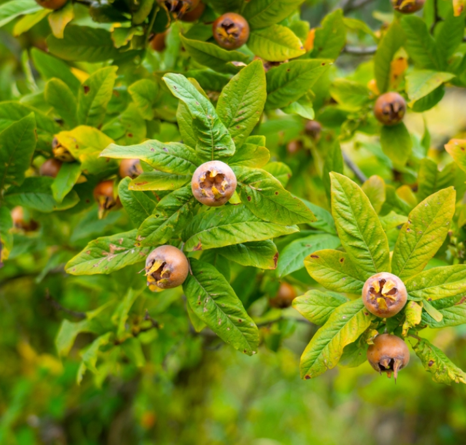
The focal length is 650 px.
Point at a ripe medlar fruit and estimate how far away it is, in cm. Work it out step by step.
Position in the image: (384, 294)
Opposite edges: (370, 277), (399, 311)
Span in pixels = √((399 − 370)² + (311 − 277)²) = 45 px
True span ≈ 3.3 cm
Depth = focal length × true span / span in pixels = 650 × 3.3 / 45 = 47.7 cm
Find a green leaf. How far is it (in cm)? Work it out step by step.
Position in the image: (230, 228)
Opposite edges: (183, 233), (295, 225)
Span in pixels = √((295 − 183)² + (233 − 225)²) = 112 px
True span ≈ 8.5 cm
Depth = focal length × true span / span in pixels = 650 × 8.5 / 112 = 49.3 cm
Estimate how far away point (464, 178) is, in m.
0.625
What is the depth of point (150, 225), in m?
0.483
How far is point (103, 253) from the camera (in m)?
0.512
